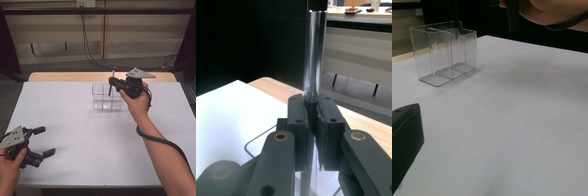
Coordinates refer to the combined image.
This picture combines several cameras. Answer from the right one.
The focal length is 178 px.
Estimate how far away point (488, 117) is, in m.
0.267
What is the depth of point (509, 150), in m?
0.215
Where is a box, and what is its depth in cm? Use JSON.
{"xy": [444, 50], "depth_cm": 31.9}
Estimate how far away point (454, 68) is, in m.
0.358
